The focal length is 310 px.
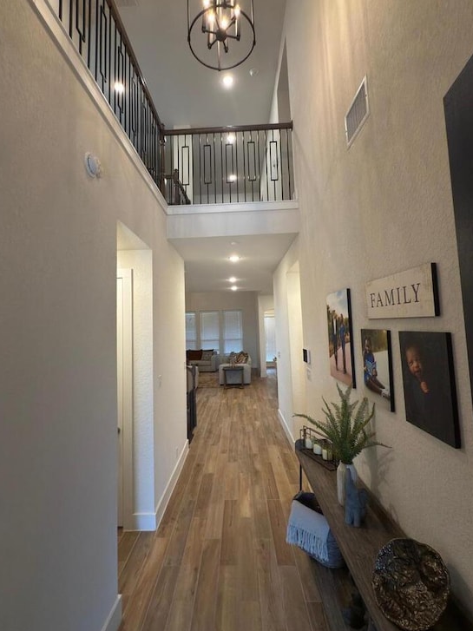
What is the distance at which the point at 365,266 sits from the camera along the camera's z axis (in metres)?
1.77

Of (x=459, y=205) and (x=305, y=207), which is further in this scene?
(x=305, y=207)

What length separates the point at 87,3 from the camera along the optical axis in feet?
11.9

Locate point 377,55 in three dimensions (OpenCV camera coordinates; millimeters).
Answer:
(677, -1255, 1464)

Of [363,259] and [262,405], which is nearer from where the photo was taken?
[363,259]

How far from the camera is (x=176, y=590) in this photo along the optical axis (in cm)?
221

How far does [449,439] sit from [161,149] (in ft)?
12.7

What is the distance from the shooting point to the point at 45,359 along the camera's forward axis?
125cm

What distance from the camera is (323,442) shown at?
7.77ft

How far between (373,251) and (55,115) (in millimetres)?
1667

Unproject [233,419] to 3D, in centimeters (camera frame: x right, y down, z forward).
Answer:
(-9, 205, 630)

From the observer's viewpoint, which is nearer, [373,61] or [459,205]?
[459,205]

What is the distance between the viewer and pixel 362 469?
6.63 feet

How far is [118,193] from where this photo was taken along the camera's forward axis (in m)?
2.09

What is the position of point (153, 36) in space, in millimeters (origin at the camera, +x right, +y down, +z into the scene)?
(-1214, -4039, 4272)

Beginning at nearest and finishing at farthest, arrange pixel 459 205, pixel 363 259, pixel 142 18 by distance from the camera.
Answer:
pixel 459 205 → pixel 363 259 → pixel 142 18

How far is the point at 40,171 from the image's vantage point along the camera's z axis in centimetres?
123

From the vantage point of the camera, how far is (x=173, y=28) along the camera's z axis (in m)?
4.17

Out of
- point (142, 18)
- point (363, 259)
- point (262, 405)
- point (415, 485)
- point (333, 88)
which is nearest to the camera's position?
point (415, 485)

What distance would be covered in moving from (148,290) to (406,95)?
2340 mm

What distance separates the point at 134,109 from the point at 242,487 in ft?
13.6

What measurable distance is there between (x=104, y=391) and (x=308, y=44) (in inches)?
132

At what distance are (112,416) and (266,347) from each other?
12.2m
